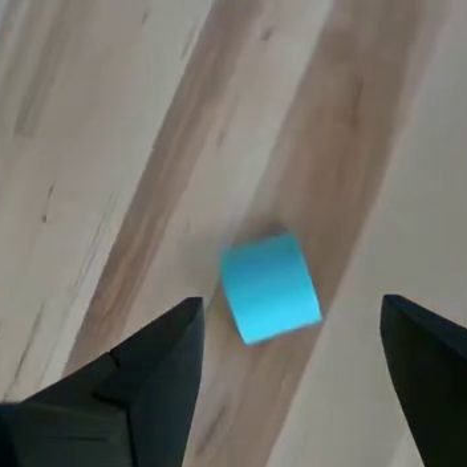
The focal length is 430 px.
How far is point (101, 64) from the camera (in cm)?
17.2
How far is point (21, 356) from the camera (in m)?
0.17
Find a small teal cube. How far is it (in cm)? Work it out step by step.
Pixel: (269, 288)
Edge pixels: (252, 241), (284, 334)
Size in the image = sqrt((284 - 252)^2 + (334 - 241)^2) = 98 px
True size ≈ 3.6 cm
Depth = focal length * true size / size in the image = 430 * 3.6 / 98 = 15.8 cm
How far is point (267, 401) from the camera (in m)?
0.17
